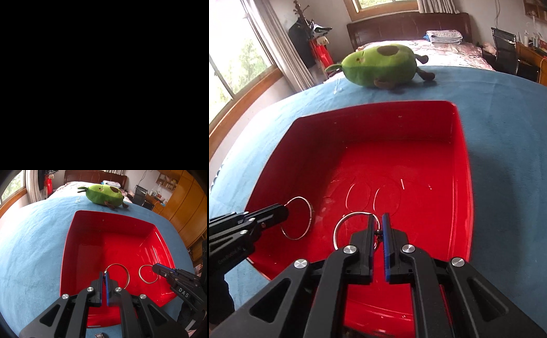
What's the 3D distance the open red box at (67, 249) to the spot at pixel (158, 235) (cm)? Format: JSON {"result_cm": 25.7}
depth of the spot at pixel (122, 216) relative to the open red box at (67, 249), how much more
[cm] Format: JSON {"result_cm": 6.9}
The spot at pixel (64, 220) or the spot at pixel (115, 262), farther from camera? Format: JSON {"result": "spot at pixel (64, 220)"}
